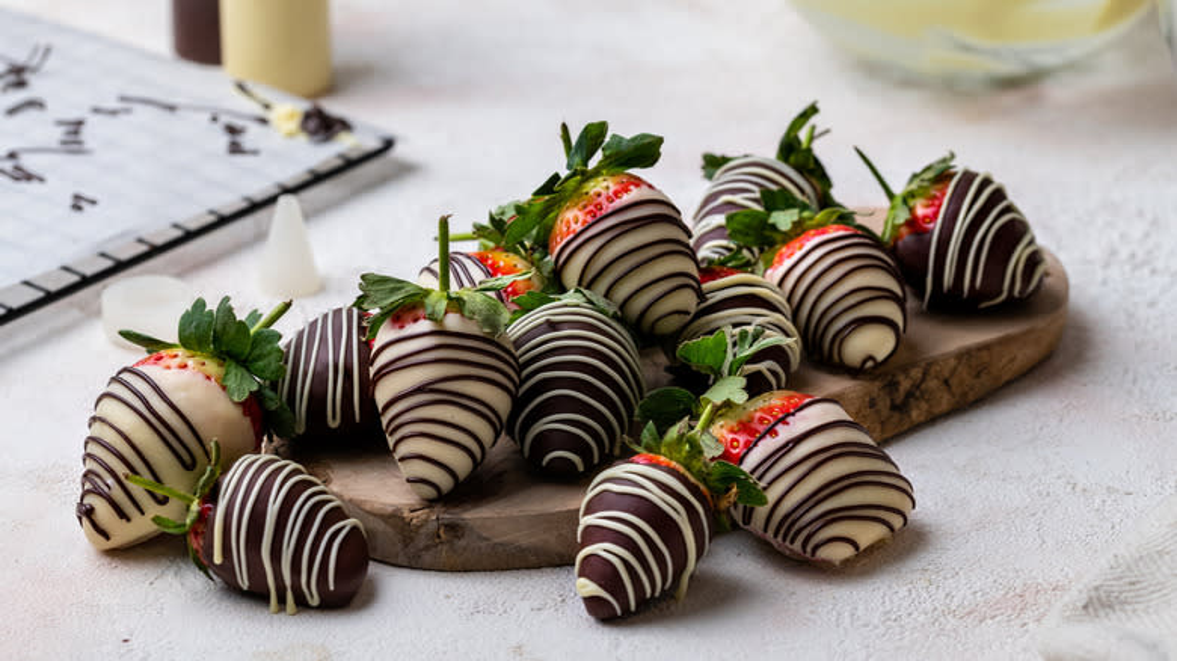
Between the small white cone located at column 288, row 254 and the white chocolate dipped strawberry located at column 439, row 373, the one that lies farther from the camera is the small white cone.
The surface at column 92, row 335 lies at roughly 0.666 metres from the camera.
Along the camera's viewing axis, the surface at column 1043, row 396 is 0.637 metres out.
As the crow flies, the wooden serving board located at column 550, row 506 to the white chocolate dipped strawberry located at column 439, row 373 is 0.045 metres.
